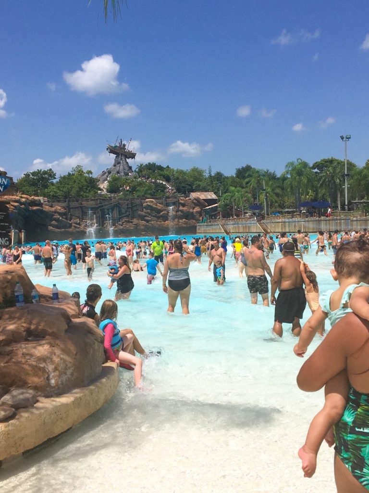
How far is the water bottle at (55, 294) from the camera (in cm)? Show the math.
Endpoints: (55, 283), (55, 302)
Physical size ≈ 22.0 cm
Size in the image = 302 - 283 = 19 px
Focal length ≈ 410 px
Depth = focal length · physical size / size in the image = 410 · 22.0 / 19 = 474.7 cm
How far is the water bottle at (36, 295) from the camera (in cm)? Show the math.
Endpoints: (34, 288), (36, 303)
Physical size ≈ 17.2 cm
Size in the image = √((36 - 34)² + (303 - 288)²) = 15 px
Depth = focal length · physical size / size in the image = 410 · 17.2 / 15 = 470.1 cm
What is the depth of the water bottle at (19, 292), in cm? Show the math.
Endpoints: (18, 281), (20, 306)
Physical size ≈ 25.7 cm
Size in the image = √((20 - 18)² + (306 - 281)²) = 25 px
Depth = focal length · physical size / size in the image = 410 · 25.7 / 25 = 421.5 cm
